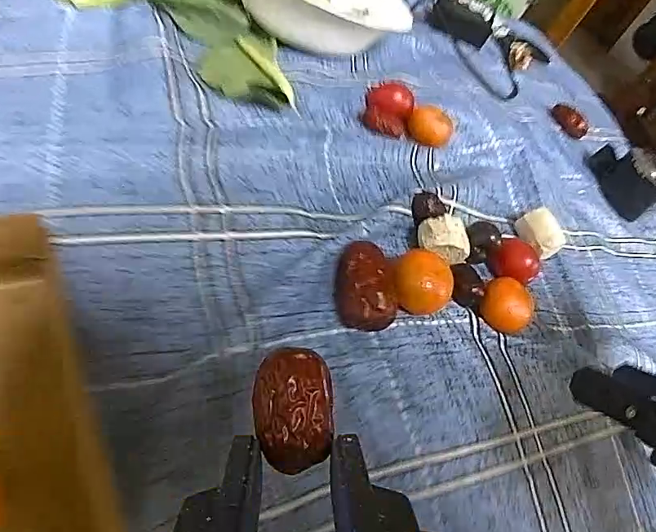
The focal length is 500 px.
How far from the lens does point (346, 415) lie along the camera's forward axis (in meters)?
0.211

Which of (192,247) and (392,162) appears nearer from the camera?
(192,247)

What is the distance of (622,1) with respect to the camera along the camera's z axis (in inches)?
138.98

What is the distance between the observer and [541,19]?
3.268ft

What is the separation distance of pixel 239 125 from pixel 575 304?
252mm

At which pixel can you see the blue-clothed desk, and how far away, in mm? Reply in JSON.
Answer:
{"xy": [152, 155], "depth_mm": 248}

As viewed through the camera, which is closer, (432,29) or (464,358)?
(464,358)

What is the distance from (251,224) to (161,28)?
0.591 ft

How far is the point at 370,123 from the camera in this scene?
0.334 m

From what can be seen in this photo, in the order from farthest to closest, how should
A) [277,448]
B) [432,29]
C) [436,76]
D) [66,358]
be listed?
1. [432,29]
2. [436,76]
3. [66,358]
4. [277,448]

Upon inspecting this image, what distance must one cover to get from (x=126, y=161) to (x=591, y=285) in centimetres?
33.1

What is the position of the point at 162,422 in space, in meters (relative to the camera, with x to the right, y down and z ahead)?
(-0.063, 0.059, 0.177)

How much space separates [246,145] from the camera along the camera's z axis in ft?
0.900

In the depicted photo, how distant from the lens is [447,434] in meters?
0.226

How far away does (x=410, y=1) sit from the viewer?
0.522 m

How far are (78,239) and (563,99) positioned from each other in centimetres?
55.0

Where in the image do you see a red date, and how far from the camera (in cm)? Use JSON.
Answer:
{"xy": [292, 411], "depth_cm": 11.6}

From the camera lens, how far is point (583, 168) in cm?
46.1

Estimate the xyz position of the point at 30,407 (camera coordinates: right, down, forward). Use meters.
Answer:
(-0.112, 0.051, 0.159)
